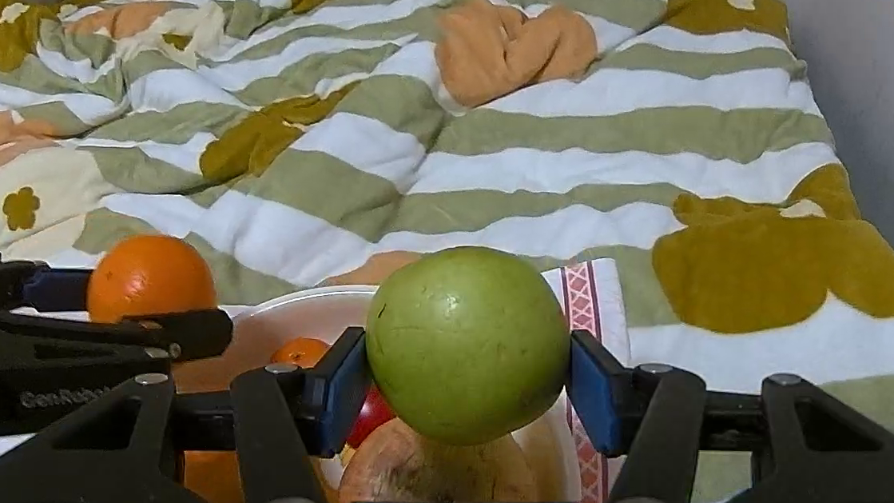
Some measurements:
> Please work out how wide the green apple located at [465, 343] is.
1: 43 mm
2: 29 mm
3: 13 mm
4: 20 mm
1
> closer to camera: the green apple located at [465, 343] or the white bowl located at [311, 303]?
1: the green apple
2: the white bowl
1
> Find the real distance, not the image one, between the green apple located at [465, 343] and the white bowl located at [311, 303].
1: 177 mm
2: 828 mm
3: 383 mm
1
